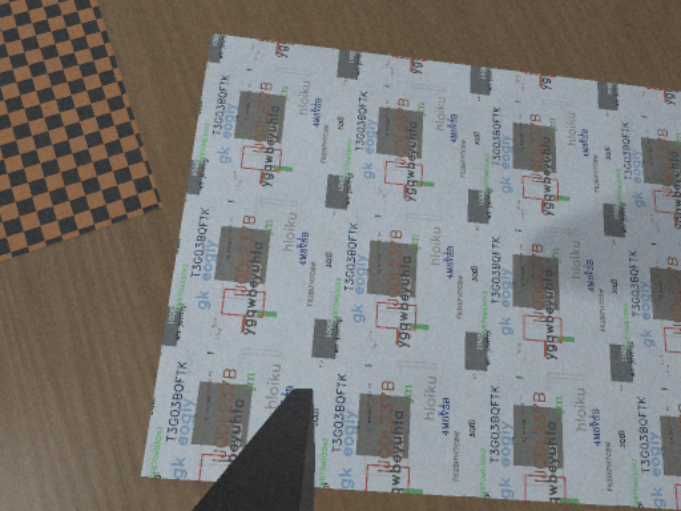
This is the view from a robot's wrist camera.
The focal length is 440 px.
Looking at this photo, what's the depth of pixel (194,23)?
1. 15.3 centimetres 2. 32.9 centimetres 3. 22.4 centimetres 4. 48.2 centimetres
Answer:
3
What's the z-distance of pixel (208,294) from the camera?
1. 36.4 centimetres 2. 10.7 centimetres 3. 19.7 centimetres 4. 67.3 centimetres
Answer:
3
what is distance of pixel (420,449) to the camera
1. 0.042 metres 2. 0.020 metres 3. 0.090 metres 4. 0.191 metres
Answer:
4
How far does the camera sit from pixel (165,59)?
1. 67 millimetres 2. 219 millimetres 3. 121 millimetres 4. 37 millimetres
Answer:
2
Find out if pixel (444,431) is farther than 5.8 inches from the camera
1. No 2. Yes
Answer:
2
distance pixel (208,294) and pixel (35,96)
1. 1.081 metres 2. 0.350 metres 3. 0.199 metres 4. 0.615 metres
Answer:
1
